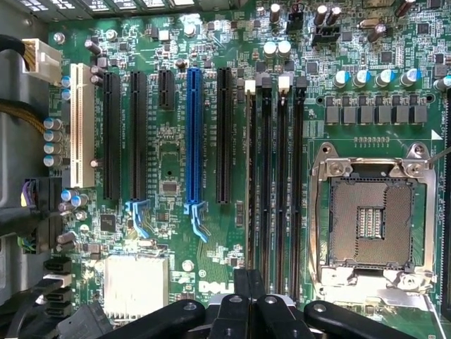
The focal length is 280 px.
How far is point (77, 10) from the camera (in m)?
0.193
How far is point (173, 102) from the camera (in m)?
0.194
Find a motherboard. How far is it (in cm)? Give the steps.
Location: (263, 135)
Edges: (50, 169), (445, 169)
Span in the image = 445 - 50 = 395 px
Physical span ≈ 27.3 cm
Depth = focal length * physical span / span in the image = 280 * 27.3 / 395 = 19.4 cm
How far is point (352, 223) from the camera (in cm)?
18.0
